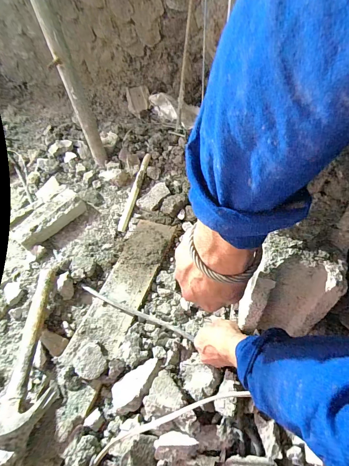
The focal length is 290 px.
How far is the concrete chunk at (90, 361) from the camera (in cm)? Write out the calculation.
Endpoints: (90, 342), (90, 380)
Real size ~ 7.1 cm
Apparent size = 380 - 342 = 38 px
Depth = focal length * real size / apparent size = 290 * 7.1 / 38 = 54.2 cm
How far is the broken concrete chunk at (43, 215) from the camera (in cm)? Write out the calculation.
Endpoints: (17, 243), (78, 196)
Real size ~ 20.5 cm
Apparent size = sqrt((78 - 17)**2 + (243 - 196)**2) = 77 px
Depth = focal length * real size / apparent size = 290 * 20.5 / 77 = 77.2 cm
